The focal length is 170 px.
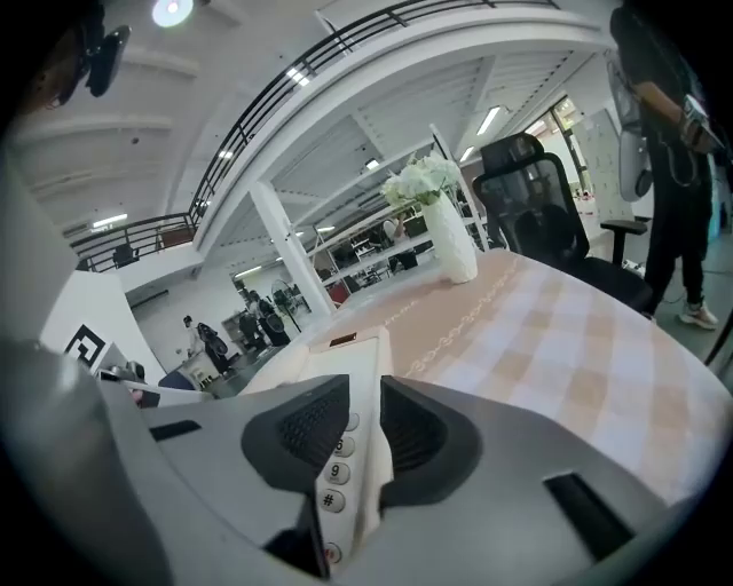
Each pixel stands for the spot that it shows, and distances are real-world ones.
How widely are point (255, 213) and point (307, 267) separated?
1.941 m

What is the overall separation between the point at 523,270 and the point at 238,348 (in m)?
5.107

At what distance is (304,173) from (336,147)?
0.716m

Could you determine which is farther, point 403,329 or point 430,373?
point 403,329

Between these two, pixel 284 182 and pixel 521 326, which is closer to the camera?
pixel 521 326

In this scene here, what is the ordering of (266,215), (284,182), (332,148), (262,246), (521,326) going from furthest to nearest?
(262,246) > (284,182) > (332,148) > (266,215) > (521,326)

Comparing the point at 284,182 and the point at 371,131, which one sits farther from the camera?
the point at 284,182

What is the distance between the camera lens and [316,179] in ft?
9.639

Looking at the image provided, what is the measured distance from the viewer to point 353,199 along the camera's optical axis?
2164 mm

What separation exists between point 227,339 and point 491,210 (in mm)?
5201

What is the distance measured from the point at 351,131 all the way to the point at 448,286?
2.838m

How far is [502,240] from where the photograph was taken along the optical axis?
1.941 meters

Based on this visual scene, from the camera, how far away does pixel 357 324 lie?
0.414 metres

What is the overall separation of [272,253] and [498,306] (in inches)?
213.84

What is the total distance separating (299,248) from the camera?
6.858 ft

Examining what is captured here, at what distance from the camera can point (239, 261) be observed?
415.8cm

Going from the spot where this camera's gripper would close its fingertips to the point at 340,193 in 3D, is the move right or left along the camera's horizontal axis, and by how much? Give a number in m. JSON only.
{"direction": "left", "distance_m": 0.246}

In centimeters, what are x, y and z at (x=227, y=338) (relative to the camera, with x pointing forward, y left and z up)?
(356.3, 342.5, -119.9)

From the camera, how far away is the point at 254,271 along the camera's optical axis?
4.555 metres

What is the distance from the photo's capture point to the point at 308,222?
84.56 inches

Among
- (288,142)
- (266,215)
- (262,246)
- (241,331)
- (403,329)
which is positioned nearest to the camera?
(403,329)

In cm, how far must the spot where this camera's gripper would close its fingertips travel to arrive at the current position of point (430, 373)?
11.2

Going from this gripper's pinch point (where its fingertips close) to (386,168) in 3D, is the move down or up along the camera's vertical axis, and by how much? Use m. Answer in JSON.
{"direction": "up", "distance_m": 1.281}

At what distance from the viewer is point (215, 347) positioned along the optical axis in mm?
3192

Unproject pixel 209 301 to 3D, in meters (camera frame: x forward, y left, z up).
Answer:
(3.379, 3.807, -0.280)

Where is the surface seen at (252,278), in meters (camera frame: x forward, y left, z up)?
(4.462, 3.230, 0.330)

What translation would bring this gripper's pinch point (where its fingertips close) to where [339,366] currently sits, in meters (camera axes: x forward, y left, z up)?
(0.058, 0.019, -0.024)
